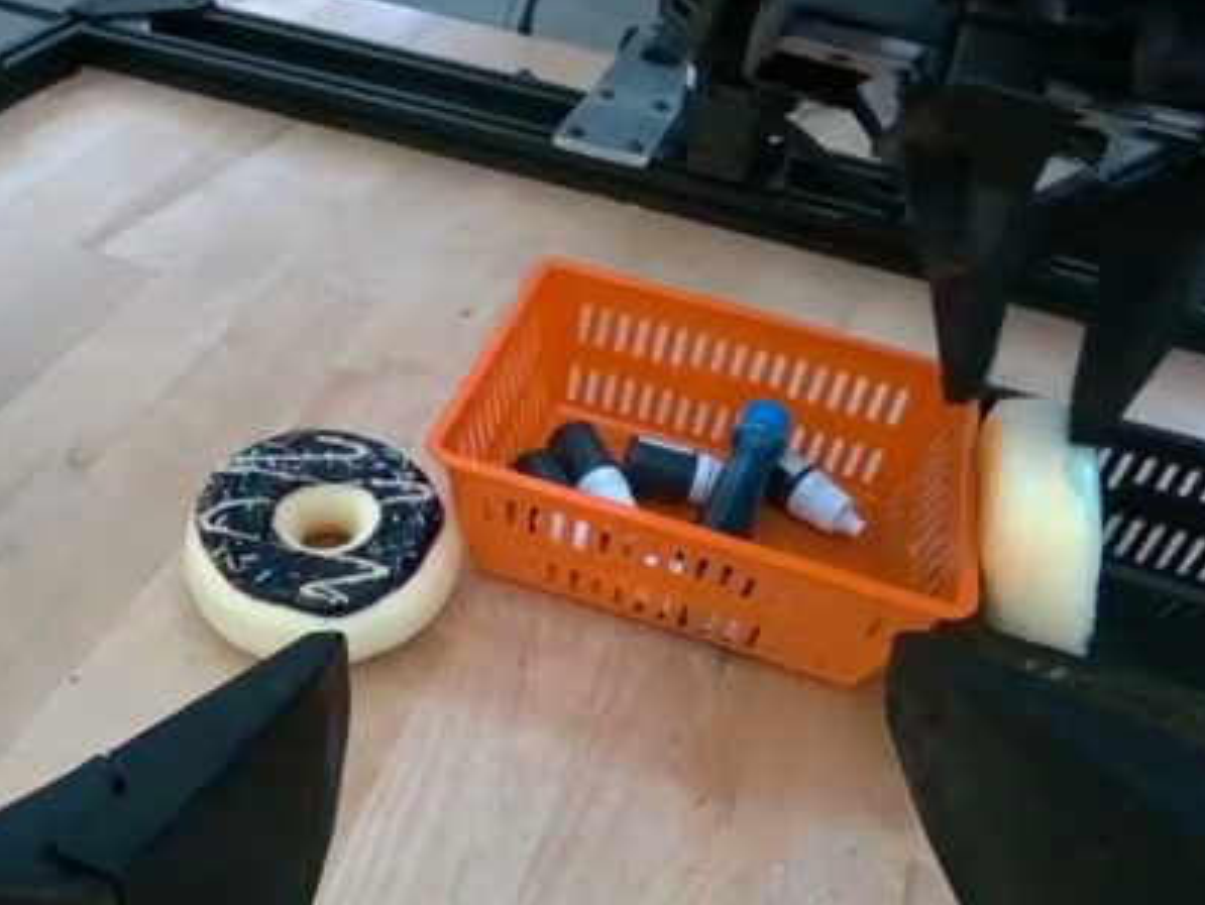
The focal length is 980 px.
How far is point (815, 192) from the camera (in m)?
0.482
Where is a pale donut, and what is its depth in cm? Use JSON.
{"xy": [1039, 525], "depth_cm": 25.5}
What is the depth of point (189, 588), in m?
0.287
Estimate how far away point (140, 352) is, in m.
0.381
